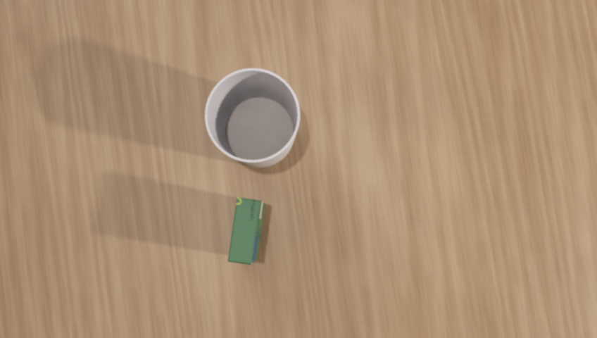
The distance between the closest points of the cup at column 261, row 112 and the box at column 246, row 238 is 20 mm.
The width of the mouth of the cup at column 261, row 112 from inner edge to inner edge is 49 mm.
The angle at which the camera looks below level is 85 deg.
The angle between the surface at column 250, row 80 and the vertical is 3 deg.
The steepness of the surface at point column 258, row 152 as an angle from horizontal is 0 deg.
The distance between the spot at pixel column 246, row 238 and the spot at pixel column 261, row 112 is 92 mm.
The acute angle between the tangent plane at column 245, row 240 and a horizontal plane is 0 deg.
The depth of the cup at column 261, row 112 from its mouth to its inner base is 63 mm.
